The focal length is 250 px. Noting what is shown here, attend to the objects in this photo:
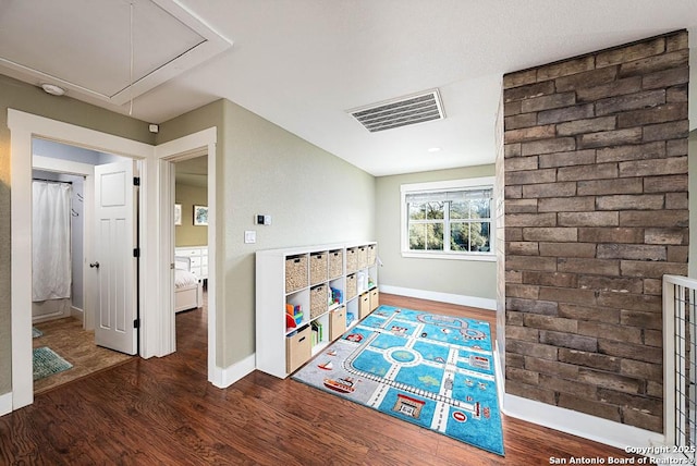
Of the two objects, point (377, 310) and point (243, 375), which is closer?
point (243, 375)

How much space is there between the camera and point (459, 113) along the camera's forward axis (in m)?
2.48

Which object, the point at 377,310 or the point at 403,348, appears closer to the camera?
the point at 403,348

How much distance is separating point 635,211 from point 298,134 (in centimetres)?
292

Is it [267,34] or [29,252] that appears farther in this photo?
[29,252]

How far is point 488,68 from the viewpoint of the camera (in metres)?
1.79

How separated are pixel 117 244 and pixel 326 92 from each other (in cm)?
271

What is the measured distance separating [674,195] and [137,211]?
13.9ft

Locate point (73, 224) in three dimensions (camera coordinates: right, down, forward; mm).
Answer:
(-4116, -122, 3795)

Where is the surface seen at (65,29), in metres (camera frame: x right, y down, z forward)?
(-1.57, -1.13, 1.41)

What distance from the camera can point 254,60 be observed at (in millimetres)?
1700

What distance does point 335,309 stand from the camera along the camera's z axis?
10.2ft

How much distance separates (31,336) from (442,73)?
3.61 m

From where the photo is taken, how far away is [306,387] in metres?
2.15

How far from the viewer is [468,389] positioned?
2100 millimetres

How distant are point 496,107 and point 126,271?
13.1 ft

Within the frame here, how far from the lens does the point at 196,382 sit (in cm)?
220

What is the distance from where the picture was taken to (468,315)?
3.94 m

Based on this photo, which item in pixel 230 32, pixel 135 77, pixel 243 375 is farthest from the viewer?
pixel 243 375

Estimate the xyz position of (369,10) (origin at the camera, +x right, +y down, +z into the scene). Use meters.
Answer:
(0.11, -1.15, 1.31)

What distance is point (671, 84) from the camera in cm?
146

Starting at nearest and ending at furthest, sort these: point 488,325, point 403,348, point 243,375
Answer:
1. point 243,375
2. point 403,348
3. point 488,325

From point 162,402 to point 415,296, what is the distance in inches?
158
